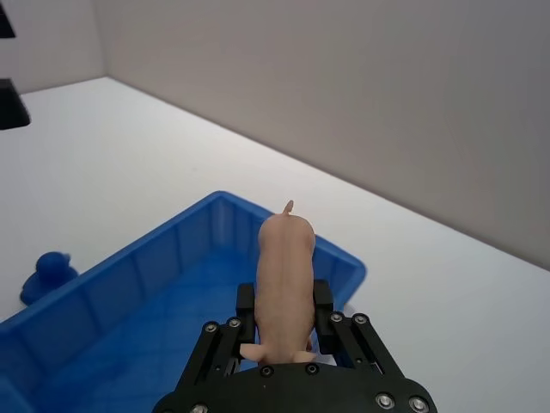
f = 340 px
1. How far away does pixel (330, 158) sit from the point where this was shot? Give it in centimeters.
54.5 cm.
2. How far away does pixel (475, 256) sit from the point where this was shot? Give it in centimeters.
42.3 cm.
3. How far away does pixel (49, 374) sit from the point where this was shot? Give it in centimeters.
26.4 cm.
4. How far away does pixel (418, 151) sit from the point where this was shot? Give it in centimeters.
45.5 cm.
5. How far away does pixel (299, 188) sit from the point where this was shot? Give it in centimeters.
51.2 cm.
